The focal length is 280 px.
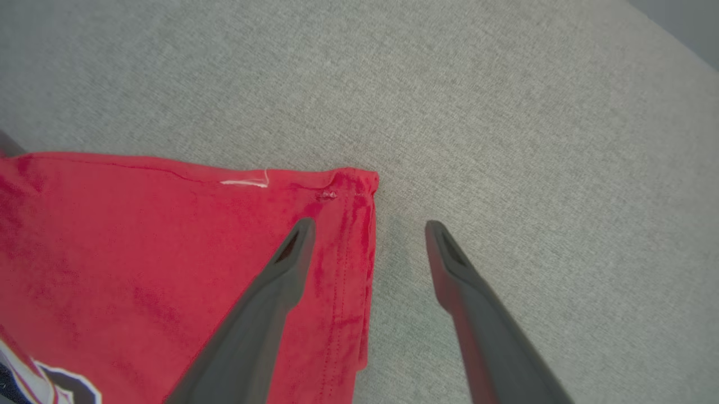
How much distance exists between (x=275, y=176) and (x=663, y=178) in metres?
0.258

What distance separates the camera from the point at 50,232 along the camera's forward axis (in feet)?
0.508

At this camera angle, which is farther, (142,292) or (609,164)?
(609,164)

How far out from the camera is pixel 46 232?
155 mm

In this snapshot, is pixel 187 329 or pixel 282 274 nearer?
pixel 282 274

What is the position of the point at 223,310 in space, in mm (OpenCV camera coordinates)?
(-76, 62, 155)

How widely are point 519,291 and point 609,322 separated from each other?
0.069 metres

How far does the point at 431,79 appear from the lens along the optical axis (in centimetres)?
17.0

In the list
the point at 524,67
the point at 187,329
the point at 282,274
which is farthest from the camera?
the point at 524,67

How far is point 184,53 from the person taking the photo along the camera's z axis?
165mm

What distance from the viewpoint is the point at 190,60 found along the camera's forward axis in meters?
0.165

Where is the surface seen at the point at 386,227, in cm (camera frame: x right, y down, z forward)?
(1.8, 1.6, 16.7)

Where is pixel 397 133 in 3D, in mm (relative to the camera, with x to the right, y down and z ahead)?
(25, -42, 168)

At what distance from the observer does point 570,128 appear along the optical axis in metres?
0.174

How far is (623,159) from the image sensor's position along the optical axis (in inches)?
6.93

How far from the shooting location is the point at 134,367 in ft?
0.489

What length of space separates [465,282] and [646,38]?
0.258 metres

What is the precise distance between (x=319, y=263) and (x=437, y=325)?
82mm

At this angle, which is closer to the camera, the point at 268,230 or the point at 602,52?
the point at 268,230

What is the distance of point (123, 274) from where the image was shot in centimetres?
15.4

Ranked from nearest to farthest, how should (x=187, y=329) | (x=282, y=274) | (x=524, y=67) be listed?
1. (x=282, y=274)
2. (x=187, y=329)
3. (x=524, y=67)

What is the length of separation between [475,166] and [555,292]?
95mm

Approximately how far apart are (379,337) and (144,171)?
173 mm
